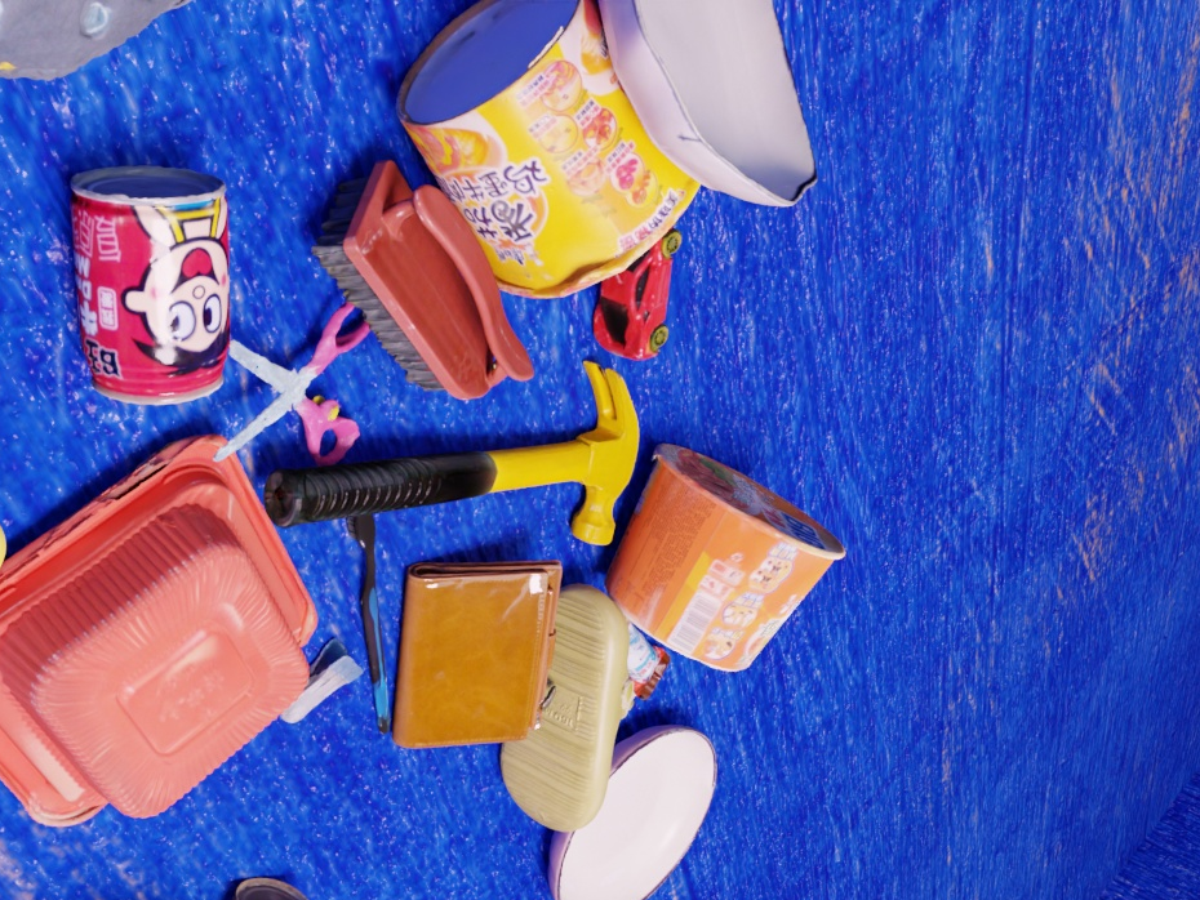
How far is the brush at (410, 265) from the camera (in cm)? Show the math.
Opposite edges: (348, 182), (497, 384)
Real size across the line of sight ≈ 13.3 cm
Apparent size = √((497 - 348)² + (384 - 182)²) = 251 px
Focal length ≈ 1180 px
Distance = focal length × real size / apparent size = 1180 × 13.3 / 251 = 62.5 cm
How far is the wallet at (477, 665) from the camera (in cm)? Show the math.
Opposite edges: (477, 562), (477, 744)
Real size across the line of sight ≈ 12.0 cm
Apparent size = 744 - 562 = 182 px
Distance = focal length × real size / apparent size = 1180 × 12.0 / 182 = 77.8 cm
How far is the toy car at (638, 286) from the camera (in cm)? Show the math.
Opposite edges: (668, 231), (650, 358)
Real size across the line of sight ≈ 8.1 cm
Apparent size = √((668 - 650)² + (358 - 231)²) = 128 px
Distance = focal length × real size / apparent size = 1180 × 8.1 / 128 = 74.7 cm
